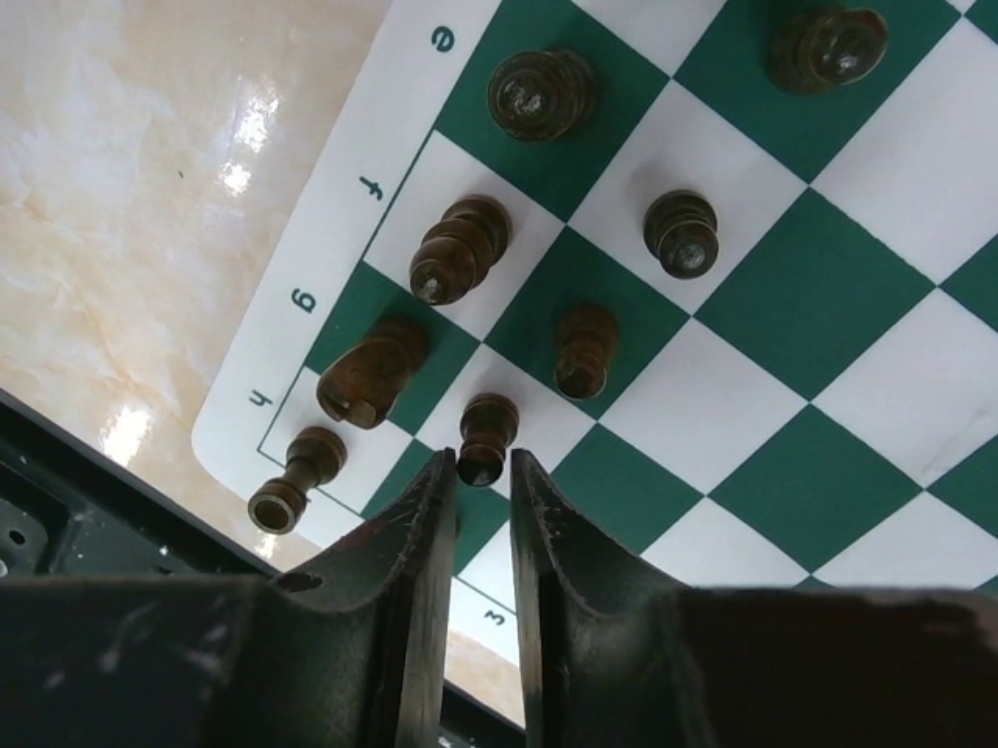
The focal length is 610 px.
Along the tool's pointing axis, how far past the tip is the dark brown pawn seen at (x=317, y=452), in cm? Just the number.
1.5
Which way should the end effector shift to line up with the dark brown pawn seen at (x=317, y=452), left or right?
left
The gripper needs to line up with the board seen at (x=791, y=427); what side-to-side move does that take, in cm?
right by 7.7
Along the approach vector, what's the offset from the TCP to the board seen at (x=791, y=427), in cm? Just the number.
0.8
